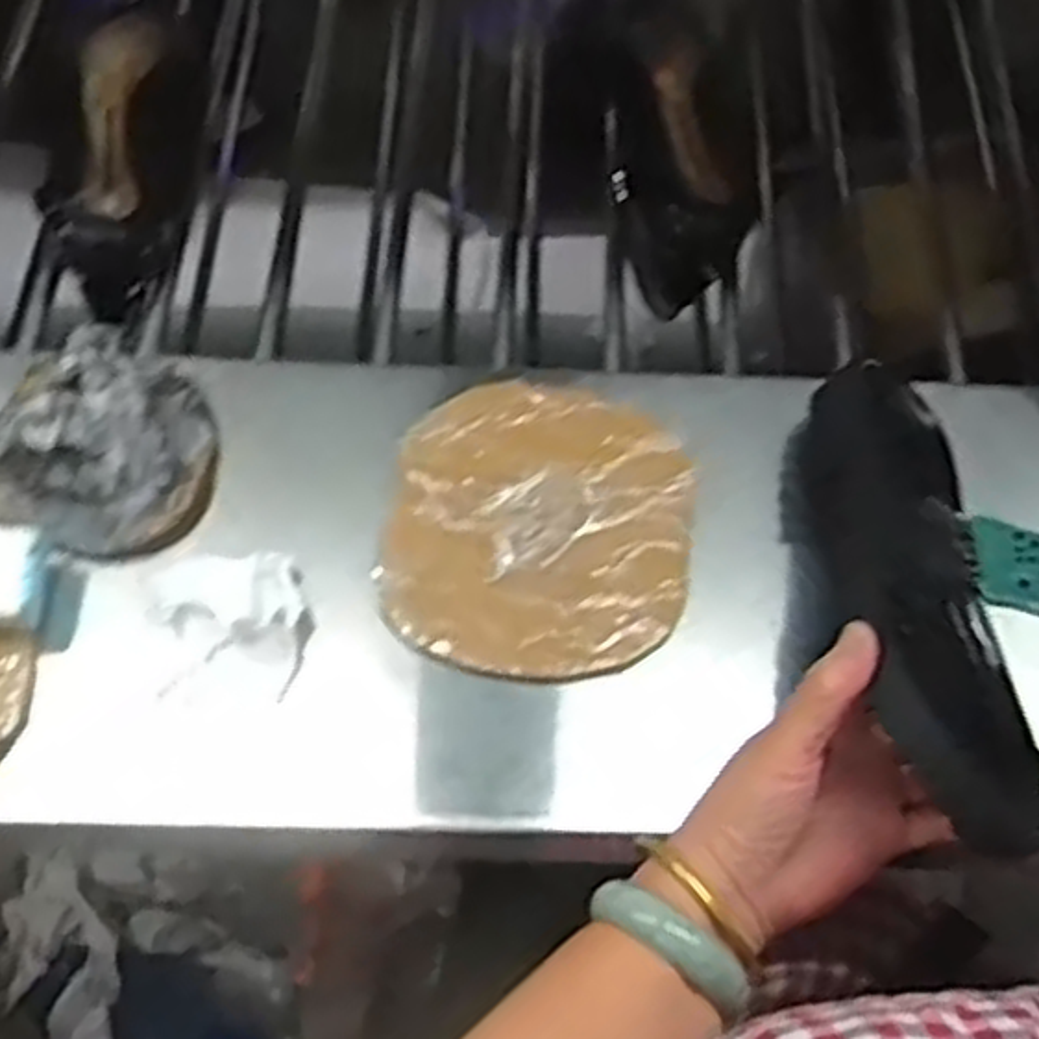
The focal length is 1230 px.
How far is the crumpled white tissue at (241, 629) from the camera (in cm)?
53.7
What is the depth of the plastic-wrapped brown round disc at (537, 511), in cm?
57.9
